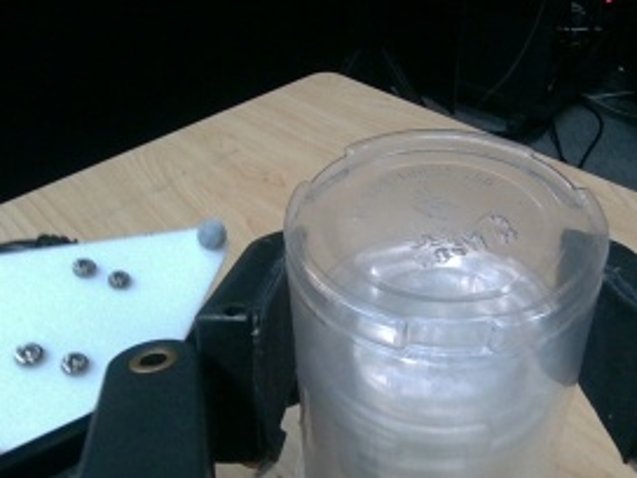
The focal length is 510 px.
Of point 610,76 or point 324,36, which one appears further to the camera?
point 610,76

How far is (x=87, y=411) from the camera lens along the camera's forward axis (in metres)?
0.090

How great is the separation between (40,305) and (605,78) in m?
2.191

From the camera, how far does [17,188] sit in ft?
3.263

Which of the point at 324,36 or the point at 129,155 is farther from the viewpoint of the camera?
the point at 324,36

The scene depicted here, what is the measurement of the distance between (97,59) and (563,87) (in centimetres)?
138.8

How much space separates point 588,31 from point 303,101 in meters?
1.441

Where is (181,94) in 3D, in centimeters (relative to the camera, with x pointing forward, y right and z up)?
(113.2, -28.7, 30.8)

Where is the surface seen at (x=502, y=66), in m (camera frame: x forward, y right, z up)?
(1.457, 0.545, 0.511)

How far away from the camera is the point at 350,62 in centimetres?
147.3

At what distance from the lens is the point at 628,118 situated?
1.642 metres

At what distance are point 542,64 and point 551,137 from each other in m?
0.275

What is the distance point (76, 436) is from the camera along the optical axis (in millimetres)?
86

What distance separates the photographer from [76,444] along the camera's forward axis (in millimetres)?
86

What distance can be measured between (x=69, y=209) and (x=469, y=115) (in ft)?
4.633

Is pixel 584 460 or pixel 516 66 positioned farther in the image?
pixel 516 66

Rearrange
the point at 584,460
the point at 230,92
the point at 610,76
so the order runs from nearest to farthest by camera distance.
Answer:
the point at 584,460 → the point at 230,92 → the point at 610,76

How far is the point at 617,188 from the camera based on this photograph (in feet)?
1.344

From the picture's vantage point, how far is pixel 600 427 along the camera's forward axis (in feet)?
0.838

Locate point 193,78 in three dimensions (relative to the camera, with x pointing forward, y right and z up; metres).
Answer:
(1.137, -0.264, 0.345)

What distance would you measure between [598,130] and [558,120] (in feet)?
0.445

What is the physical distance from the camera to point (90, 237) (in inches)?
16.60

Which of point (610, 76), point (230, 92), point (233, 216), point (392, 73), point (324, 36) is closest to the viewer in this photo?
point (233, 216)
